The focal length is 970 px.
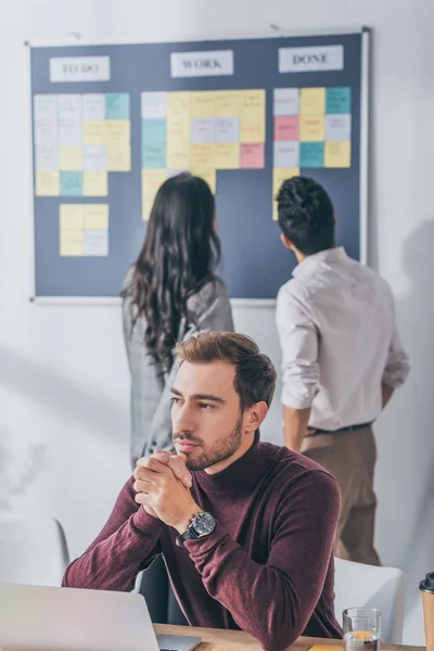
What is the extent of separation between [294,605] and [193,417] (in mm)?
425

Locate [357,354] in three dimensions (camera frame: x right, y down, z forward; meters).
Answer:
(0.45, 0.09, 3.09)

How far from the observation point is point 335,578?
7.09 ft

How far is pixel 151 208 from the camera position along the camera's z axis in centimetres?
334

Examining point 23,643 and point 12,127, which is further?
point 12,127

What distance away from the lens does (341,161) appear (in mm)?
3289

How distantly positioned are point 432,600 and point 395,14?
7.33 feet

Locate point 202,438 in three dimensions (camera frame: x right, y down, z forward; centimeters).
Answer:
(-3, 23, 192)

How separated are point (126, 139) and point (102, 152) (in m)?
0.10

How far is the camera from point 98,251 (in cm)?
350

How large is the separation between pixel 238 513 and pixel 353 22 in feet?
6.48

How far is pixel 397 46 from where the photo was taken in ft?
10.6

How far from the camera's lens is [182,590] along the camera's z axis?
6.45 feet

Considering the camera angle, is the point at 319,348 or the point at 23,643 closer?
the point at 23,643

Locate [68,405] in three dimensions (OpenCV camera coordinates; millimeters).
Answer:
(-548, 295, 3572)

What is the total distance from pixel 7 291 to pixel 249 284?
2.98 feet

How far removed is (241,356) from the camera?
1.98 m

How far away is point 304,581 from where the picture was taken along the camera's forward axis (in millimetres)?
1770

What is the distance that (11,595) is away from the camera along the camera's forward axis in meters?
1.53

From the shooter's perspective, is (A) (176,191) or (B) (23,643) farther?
(A) (176,191)

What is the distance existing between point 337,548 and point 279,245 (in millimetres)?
1043
